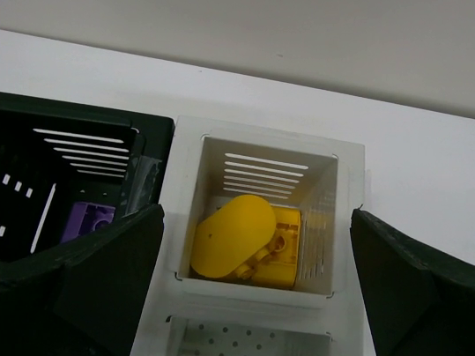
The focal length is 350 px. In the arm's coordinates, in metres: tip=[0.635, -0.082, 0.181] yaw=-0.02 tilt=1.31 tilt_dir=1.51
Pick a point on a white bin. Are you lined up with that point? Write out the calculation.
White bin: pixel (267, 174)
Going straight down, the gripper lands at: (241, 252)
Gap right in the picture ~ 0.014 m
Gap up in the picture ~ 0.048 m
Picture right, in the arm's axes = (cos(yaw), sin(yaw)) = (cos(-0.02), sin(-0.02)) = (1.000, -0.020)
Picture up, in the arm's axes = (-sin(yaw), cos(yaw)) = (0.020, 1.000)
Move = gap right * picture right + gap up * picture up = 0.014 * (1.000, -0.020) + 0.048 * (0.020, 1.000) = (0.015, 0.048) m
Target = tip + move = (0.635, -0.082) + (0.015, 0.048) = (0.650, -0.034) m
Length of the move = sqrt(0.015**2 + 0.048**2) = 0.050 m
Lined up (within 0.02 m)? 0.050 >= 0.02, so no
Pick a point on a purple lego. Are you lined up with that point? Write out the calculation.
Purple lego: pixel (88, 223)
Going straight down, the gripper lands at: (241, 252)
Gap right in the picture ~ -0.108 m
Gap up in the picture ~ 0.025 m
Picture right, in the arm's axes = (cos(yaw), sin(yaw)) = (cos(-0.02), sin(-0.02)) = (1.000, -0.020)
Picture up, in the arm's axes = (-sin(yaw), cos(yaw)) = (0.020, 1.000)
Move = gap right * picture right + gap up * picture up = -0.108 * (1.000, -0.020) + 0.025 * (0.020, 1.000) = (-0.107, 0.027) m
Target = tip + move = (0.635, -0.082) + (-0.107, 0.027) = (0.528, -0.055) m
Length of the move = sqrt((-0.107)**2 + 0.027**2) = 0.110 m
Lined up (within 0.02 m)? 0.110 >= 0.02, so no
